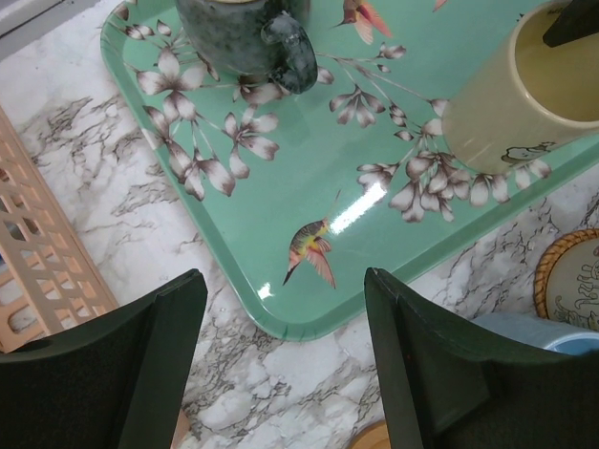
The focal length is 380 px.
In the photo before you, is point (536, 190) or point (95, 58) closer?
point (536, 190)

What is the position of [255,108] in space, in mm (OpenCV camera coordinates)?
(-36, -94, 306)

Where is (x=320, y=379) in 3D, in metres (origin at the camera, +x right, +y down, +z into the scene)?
(0.016, 0.116, 0.276)

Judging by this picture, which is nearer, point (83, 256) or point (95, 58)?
point (83, 256)

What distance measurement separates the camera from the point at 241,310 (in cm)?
28.3

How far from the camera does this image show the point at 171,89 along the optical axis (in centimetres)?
30.7

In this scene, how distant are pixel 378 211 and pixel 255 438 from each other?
19.2 centimetres

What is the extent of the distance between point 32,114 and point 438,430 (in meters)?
0.363

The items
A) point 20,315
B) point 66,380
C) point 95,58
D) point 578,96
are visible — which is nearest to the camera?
point 66,380

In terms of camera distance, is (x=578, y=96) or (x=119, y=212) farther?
(x=119, y=212)

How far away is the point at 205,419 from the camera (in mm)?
270

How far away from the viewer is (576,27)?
208 millimetres

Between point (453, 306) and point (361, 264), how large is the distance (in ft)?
0.259

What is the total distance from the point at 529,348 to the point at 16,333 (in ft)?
1.078

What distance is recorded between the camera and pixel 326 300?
0.283 m

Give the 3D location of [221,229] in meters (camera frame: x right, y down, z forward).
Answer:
(-0.060, 0.004, 0.289)

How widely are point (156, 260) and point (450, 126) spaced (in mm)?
251

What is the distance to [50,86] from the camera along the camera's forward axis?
31.0 centimetres

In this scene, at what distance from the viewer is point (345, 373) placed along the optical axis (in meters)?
0.278

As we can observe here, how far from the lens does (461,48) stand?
32.0 cm

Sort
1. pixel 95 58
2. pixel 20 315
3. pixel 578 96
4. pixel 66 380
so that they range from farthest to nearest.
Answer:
pixel 95 58 → pixel 20 315 → pixel 578 96 → pixel 66 380

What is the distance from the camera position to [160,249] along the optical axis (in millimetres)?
289

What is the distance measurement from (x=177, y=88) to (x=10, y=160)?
132 mm
